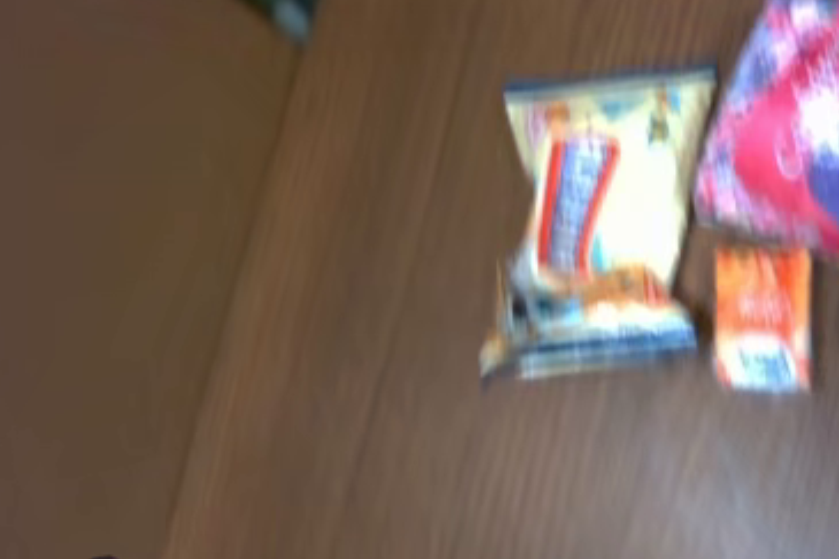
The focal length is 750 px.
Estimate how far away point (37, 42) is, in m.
0.471
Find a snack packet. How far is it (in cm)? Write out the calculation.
Position in the image: (605, 134)
Opposite edges: (586, 369), (607, 80)
Size in the image = √((607 − 586)² + (369 − 80)²) = 290 px
True size ≈ 18.6 cm
Depth = focal length × true size / size in the image = 750 × 18.6 / 290 = 48.1 cm
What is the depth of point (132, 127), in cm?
53.5
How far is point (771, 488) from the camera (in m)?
0.412
